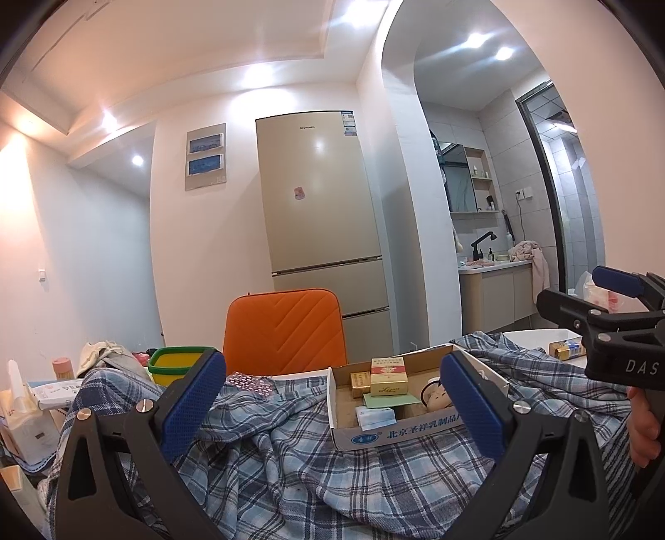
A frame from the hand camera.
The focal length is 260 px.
Using depth, how far is the blue plaid cloth at (291, 465) from the shallow cardboard box at (399, 433)? (Unit: m) Just the number.
Answer: 0.130
For this image, determine the depth of the blue plaid cloth at (291, 465). (Unit: m) Just the number.
Answer: 0.219
Which is closer to where the photo was taken from, the shallow cardboard box at (399, 433) or the spot at pixel (286, 231)?
Answer: shallow cardboard box at (399, 433)
